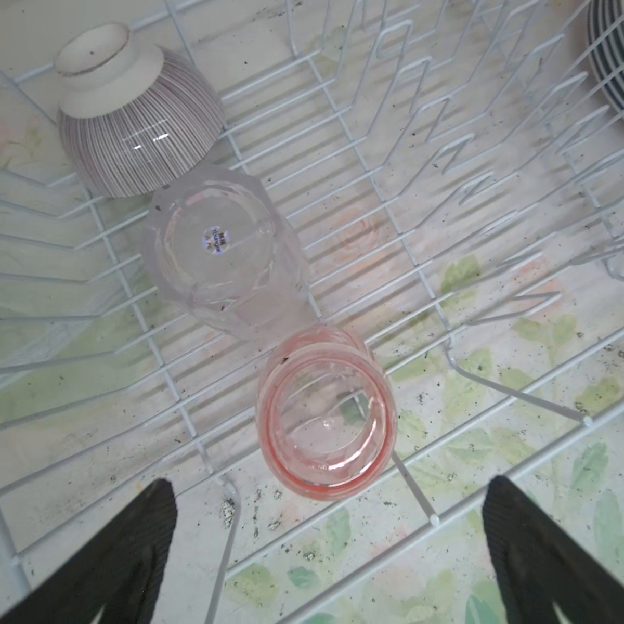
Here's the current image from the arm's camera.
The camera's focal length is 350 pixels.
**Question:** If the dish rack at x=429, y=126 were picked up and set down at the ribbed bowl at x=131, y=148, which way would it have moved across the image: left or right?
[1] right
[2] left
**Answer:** 2

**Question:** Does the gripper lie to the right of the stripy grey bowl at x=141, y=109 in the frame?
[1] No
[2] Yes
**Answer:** 2

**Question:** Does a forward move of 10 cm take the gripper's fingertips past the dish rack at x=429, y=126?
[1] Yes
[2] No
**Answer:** 2

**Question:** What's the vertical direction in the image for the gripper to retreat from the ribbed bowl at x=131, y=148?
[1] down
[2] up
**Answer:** 1

